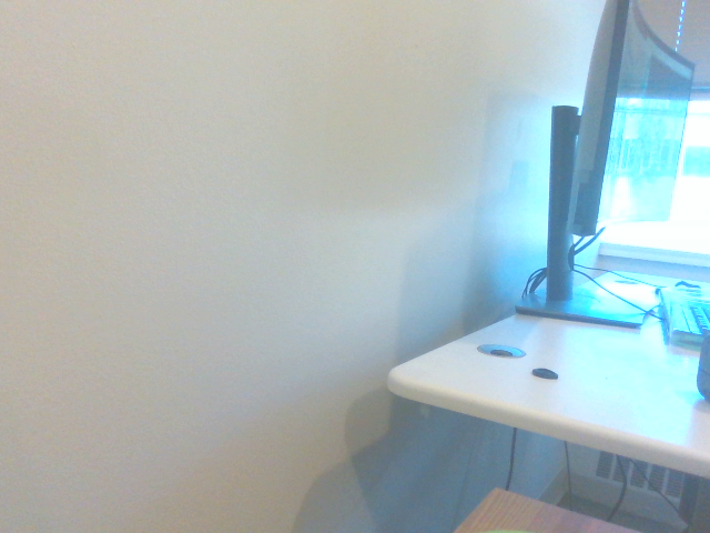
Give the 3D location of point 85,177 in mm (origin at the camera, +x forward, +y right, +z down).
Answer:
(468, -184, -67)

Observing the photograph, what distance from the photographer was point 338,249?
2.471 feet

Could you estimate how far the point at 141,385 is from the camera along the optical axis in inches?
21.27

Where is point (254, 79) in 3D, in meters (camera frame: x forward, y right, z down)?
(0.595, -0.086, -0.172)

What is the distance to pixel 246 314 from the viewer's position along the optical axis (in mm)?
636

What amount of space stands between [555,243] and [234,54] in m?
0.803

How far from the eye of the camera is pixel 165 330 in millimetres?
553

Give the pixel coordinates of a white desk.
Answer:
(555,389)

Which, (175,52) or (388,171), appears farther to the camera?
(388,171)

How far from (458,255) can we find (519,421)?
39.4cm

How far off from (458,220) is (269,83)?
487 millimetres

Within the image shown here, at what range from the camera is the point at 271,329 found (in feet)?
2.207

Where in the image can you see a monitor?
(621, 146)

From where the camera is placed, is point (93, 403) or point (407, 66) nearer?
point (93, 403)

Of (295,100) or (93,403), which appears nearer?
(93,403)

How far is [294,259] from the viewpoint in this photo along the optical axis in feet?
2.251

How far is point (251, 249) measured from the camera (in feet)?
2.055

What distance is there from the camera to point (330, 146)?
70.7 cm

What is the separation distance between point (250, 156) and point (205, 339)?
0.169 m
